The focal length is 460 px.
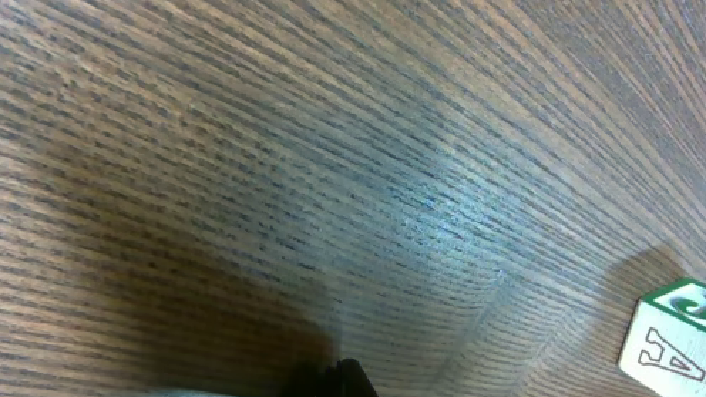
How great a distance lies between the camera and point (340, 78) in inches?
3.00

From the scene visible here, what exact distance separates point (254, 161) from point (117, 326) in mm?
34

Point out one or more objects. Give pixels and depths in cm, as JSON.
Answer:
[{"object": "cube", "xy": [683, 359], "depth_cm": 14.9}]

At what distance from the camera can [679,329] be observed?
0.489ft

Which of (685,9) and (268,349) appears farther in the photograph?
(685,9)

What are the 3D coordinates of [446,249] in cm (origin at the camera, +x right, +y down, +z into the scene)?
(2.0, 1.1, 10.3)

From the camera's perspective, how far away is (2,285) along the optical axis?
0.199 ft

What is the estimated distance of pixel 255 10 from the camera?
2.59 inches

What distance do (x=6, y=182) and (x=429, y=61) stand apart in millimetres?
68

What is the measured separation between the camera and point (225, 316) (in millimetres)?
80

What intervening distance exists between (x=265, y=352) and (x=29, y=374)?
0.039m

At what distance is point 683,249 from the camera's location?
6.47 inches

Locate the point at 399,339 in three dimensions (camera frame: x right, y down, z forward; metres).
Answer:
(0.011, 0.033, 0.106)

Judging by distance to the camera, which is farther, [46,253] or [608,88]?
[608,88]

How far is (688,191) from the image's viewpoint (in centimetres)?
15.0

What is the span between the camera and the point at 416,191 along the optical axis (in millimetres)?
93

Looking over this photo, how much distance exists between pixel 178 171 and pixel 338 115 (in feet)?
0.090

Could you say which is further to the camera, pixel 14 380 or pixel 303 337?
pixel 303 337
